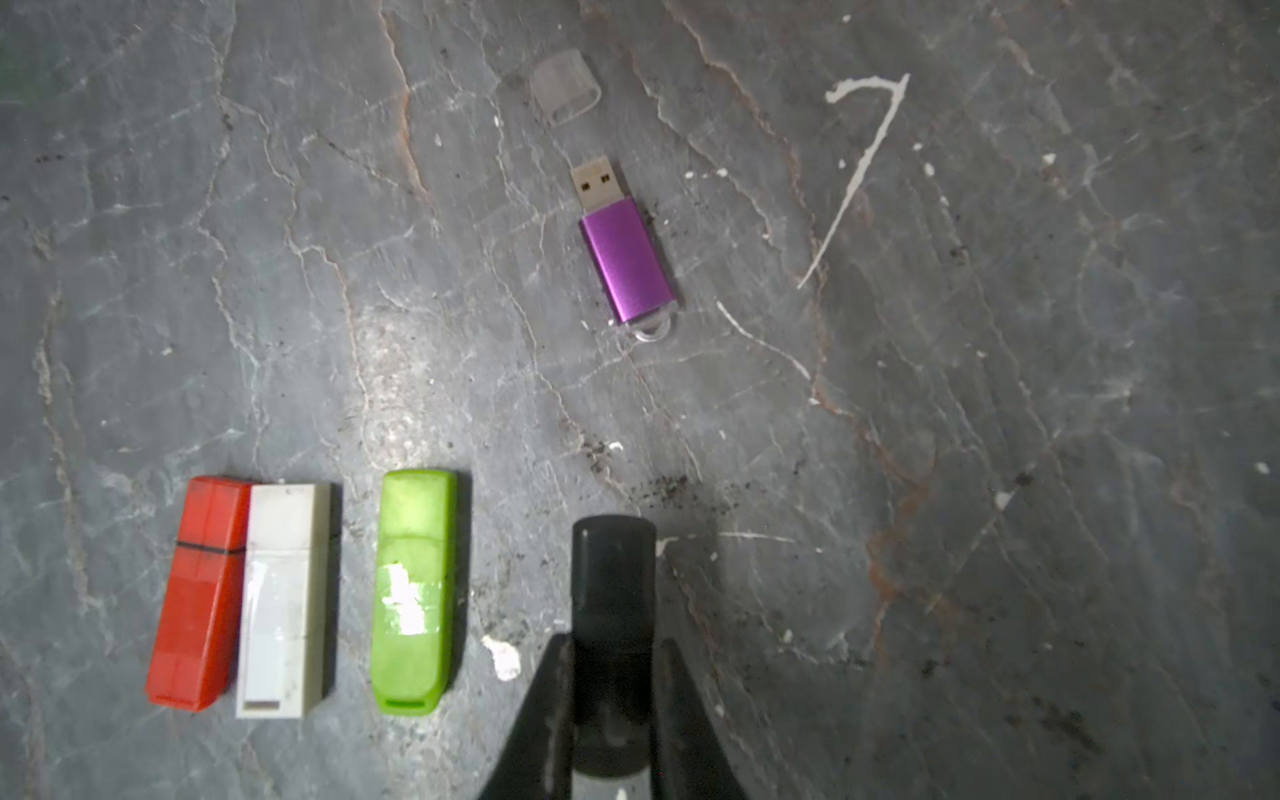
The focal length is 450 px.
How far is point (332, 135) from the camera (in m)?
0.138
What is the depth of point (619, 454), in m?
0.127
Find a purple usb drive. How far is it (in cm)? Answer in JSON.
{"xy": [642, 298], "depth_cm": 12.4}
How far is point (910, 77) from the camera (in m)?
0.135
